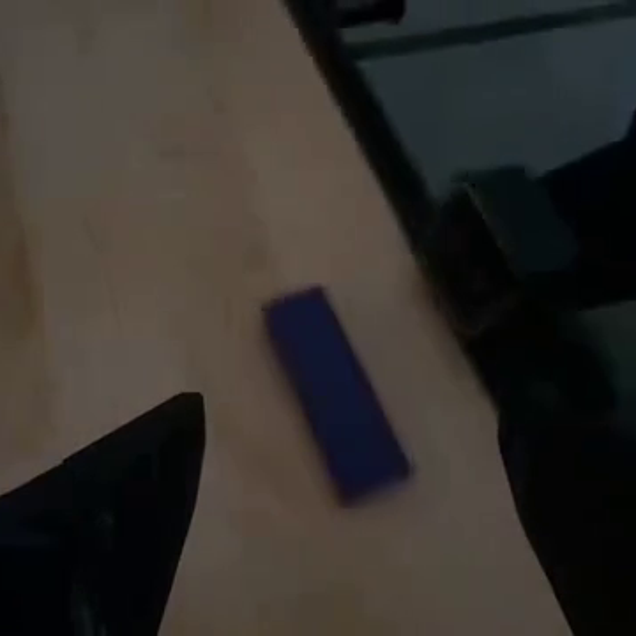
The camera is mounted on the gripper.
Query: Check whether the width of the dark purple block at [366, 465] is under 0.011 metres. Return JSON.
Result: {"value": false}
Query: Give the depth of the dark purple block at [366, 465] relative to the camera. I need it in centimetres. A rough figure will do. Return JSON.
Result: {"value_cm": 18}
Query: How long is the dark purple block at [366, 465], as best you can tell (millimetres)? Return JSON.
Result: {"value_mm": 74}
